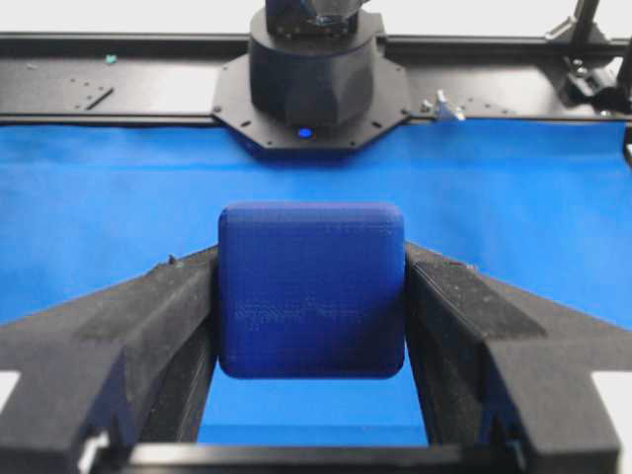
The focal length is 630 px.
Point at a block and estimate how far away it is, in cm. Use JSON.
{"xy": [311, 301], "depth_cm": 14.3}
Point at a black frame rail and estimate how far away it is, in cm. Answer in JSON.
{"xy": [119, 94], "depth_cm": 69.9}
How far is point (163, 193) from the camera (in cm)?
57.8
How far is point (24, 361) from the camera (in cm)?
9.2
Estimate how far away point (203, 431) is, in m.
0.413
